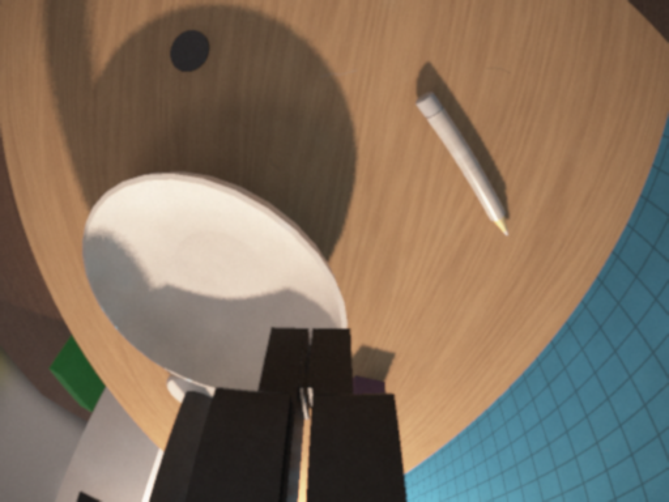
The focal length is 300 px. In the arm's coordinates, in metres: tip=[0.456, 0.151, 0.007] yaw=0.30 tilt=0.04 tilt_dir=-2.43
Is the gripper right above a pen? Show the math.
Pen: pixel (463, 157)
Where the gripper would land: (322, 266)
Error right in the image ≈ 0.073 m
Error up in the image ≈ 0.054 m
Image right, in the arm's axes = (cos(yaw), sin(yaw)) = (cos(0.30), sin(0.30)) = (0.955, 0.296)
Image up, in the arm's axes = (-sin(yaw), cos(yaw)) = (-0.296, 0.955)
Move = error right × image right + error up × image up = 0.073 × (0.955, 0.296) + 0.054 × (-0.296, 0.955) = (0.054, 0.073) m
Target = tip + move = (0.456, 0.151) + (0.054, 0.073) = (0.510, 0.224) m
Distance to move = √(0.054² + 0.073²) = 0.091 m
Lined up (within 0.02 m)? 0.091 ≥ 0.02, so no
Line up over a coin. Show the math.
Coin: pixel (190, 51)
Where the gripper would land: (322, 266)
Error right in the image ≈ -0.072 m
Error up in the image ≈ 0.115 m
Image right, in the arm's axes = (cos(yaw), sin(yaw)) = (cos(0.30), sin(0.30)) = (0.955, 0.296)
Image up, in the arm's axes = (-sin(yaw), cos(yaw)) = (-0.296, 0.955)
Move = error right × image right + error up × image up = -0.072 × (0.955, 0.296) + 0.115 × (-0.296, 0.955) = (-0.103, 0.089) m
Target = tip + move = (0.456, 0.151) + (-0.103, 0.089) = (0.353, 0.240) m
Distance to move = √((-0.103)² + 0.089²) = 0.136 m
Lined up before the move (within 0.02 m)? 0.136 ≥ 0.02, so no
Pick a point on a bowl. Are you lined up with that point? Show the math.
Bowl: pixel (204, 275)
Where the gripper would land: (322, 266)
Error right in the image ≈ -0.091 m
Error up in the image ≈ -0.034 m
Image right, in the arm's axes = (cos(yaw), sin(yaw)) = (cos(0.30), sin(0.30)) = (0.955, 0.296)
Image up, in the arm's axes = (-sin(yaw), cos(yaw)) = (-0.296, 0.955)
Move = error right × image right + error up × image up = -0.091 × (0.955, 0.296) + (-0.034) × (-0.296, 0.955) = (-0.077, -0.059) m
Target = tip + move = (0.456, 0.151) + (-0.077, -0.059) = (0.379, 0.092) m
Distance to move = √((-0.077)² + (-0.059)²) = 0.097 m
Lined up (within 0.02 m)? 0.097 ≥ 0.02, so no
